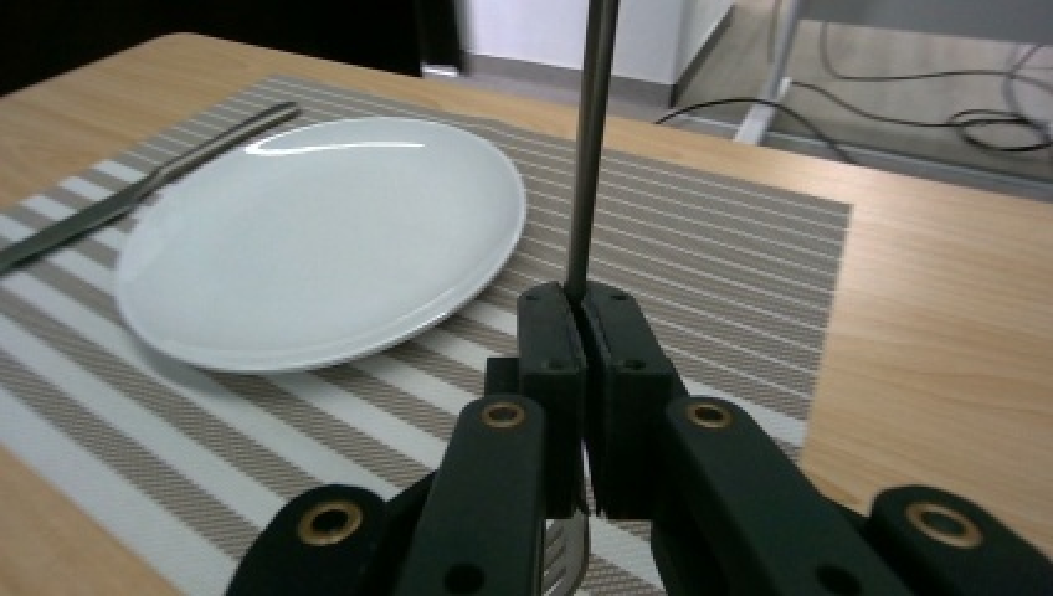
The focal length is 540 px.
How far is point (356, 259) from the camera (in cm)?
27.1
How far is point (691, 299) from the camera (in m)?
0.245
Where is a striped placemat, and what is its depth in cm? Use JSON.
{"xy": [746, 249], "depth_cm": 26.8}
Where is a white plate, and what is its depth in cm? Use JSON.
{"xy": [324, 234], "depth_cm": 28.7}
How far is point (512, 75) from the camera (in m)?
1.860
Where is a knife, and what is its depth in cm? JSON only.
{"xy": [137, 187], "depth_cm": 32.9}
